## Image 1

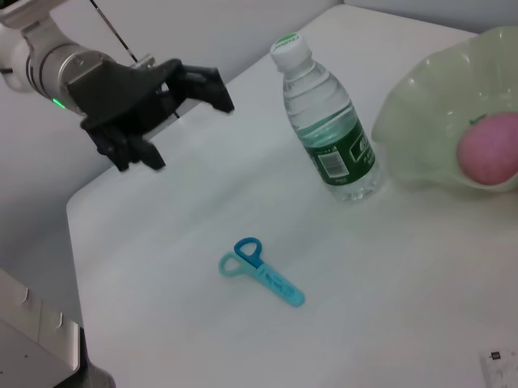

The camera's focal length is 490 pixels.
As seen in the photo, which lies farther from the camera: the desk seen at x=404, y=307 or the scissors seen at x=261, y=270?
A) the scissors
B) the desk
A) the scissors
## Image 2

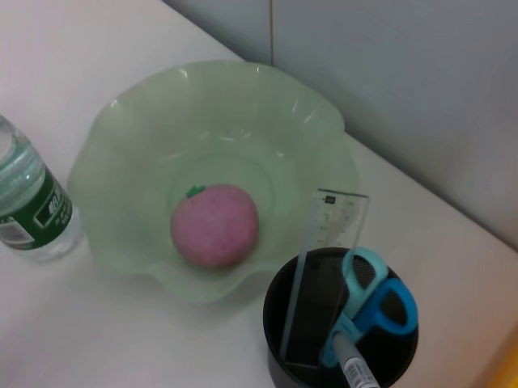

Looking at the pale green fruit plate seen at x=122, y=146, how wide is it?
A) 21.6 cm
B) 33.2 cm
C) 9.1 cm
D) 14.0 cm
A) 21.6 cm
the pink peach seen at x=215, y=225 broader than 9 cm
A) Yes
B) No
B) No
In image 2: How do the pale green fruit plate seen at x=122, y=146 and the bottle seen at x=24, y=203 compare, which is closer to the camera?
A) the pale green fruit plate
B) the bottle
B) the bottle
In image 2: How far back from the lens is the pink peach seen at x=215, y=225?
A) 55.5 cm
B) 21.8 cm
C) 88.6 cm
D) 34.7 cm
D) 34.7 cm
